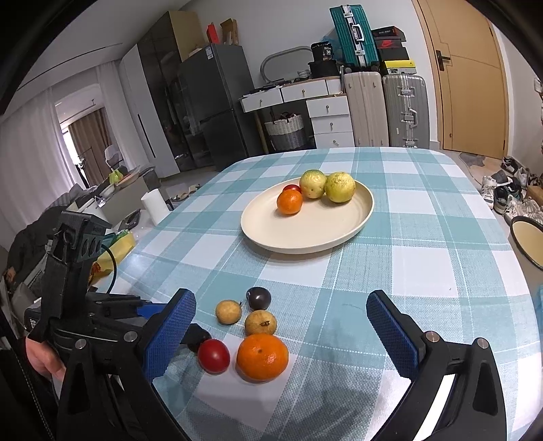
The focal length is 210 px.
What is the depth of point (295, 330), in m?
0.178
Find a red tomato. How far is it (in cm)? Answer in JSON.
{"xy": [213, 356], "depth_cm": 14.7}
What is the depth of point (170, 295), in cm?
25.3
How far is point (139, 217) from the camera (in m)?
0.827
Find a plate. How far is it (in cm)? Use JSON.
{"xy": [323, 224], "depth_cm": 28.9}
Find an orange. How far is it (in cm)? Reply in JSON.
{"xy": [263, 356], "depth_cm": 13.5}
